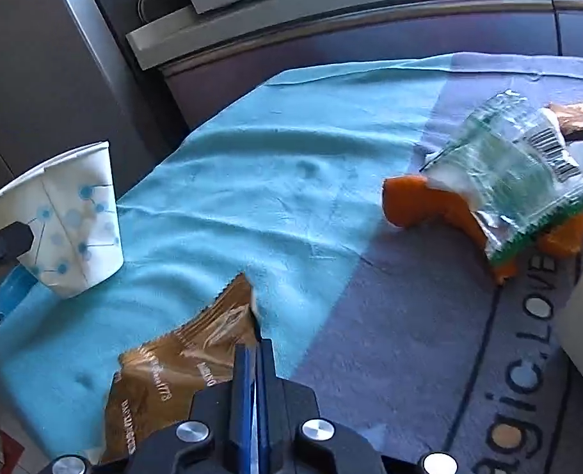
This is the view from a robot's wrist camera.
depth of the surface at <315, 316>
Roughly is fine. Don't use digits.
seventeen centimetres
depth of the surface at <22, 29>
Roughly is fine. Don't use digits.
fifty-seven centimetres
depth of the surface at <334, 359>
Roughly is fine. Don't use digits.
fifteen centimetres
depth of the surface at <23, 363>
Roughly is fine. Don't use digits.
twenty centimetres
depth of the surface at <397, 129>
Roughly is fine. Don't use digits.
twenty-seven centimetres
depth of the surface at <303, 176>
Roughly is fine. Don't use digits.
twenty-six centimetres
